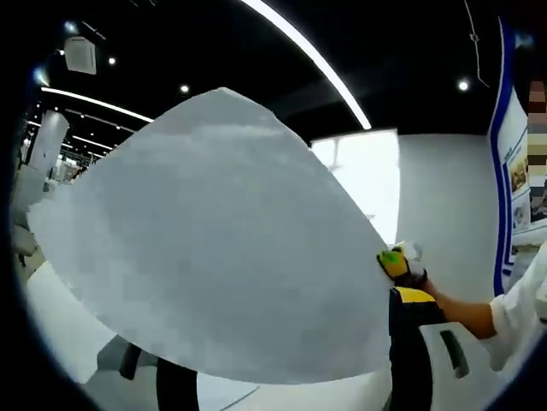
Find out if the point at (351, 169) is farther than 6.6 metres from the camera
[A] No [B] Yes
[A] No

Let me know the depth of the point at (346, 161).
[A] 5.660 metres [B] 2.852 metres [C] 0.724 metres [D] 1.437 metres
[B] 2.852 metres

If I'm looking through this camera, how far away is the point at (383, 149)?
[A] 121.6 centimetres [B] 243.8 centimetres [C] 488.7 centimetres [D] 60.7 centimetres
[B] 243.8 centimetres

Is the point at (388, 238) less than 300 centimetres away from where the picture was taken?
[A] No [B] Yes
[B] Yes

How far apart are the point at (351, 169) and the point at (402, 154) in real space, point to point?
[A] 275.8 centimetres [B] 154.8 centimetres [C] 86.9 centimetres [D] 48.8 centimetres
[C] 86.9 centimetres

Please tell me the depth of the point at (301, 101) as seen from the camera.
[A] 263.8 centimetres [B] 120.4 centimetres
[A] 263.8 centimetres

